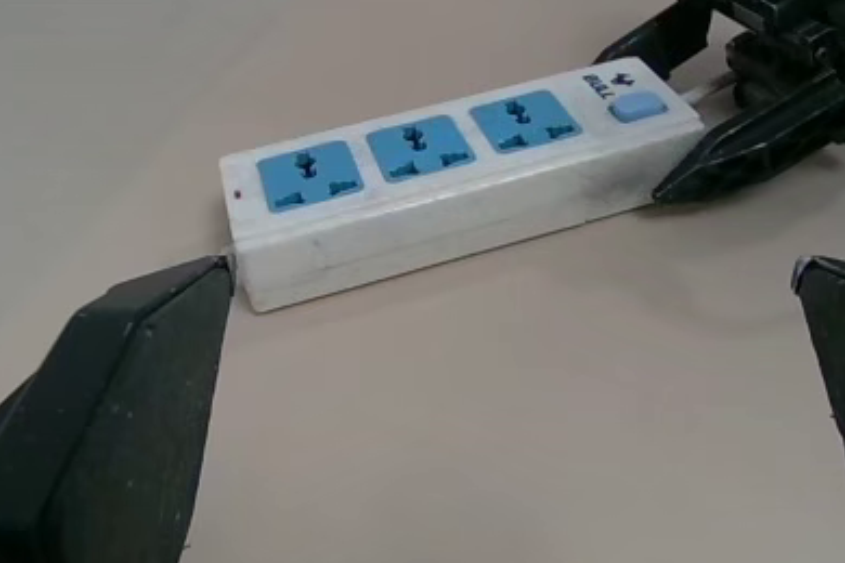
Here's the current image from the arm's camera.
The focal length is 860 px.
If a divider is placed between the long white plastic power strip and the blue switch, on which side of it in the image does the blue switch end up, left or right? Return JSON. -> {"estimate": "right"}
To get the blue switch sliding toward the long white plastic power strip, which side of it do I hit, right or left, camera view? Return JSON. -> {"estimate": "right"}
